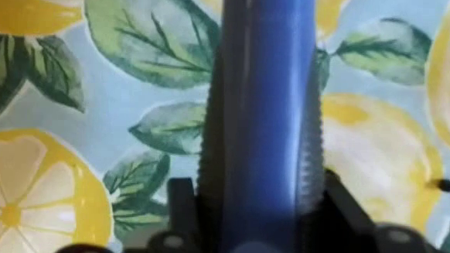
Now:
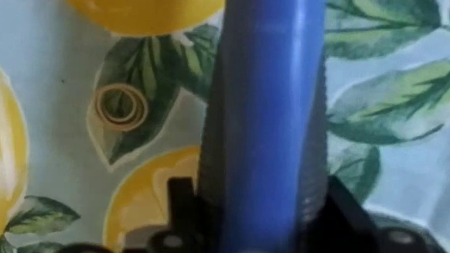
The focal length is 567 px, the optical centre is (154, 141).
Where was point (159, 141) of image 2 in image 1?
[2, 119]
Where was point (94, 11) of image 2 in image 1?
out of view
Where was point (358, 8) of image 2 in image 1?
[171, 50]
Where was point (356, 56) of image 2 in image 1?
[165, 85]
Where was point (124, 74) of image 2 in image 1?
out of view
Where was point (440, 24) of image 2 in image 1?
hidden
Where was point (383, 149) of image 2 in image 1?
[171, 157]
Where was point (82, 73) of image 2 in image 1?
out of view
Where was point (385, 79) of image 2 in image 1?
[181, 106]
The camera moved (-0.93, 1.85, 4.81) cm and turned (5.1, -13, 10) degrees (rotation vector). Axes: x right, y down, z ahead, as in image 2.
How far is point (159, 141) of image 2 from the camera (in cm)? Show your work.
Match in image 1: (2, 119)
Lens distortion: small
Corrected for the turn = (2, 119) rotated by (-5.1, 13, -10) degrees = (136, 184)
Shift in y = 184 - 141 = 43 px
Pixels from centre = 184 - 141 = 43 px
Depth = (focal length × move down - pixels from centre × move ahead) / shift = (567 × 1.85 - 43 × 4.81) / 43 = (1048.95 - 206.83) / 43 = 842.12 / 43 = 19.6 cm
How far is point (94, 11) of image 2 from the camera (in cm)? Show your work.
Match in image 1: out of view, so can't triangulate
Depth by eye ≈ 18.2 cm
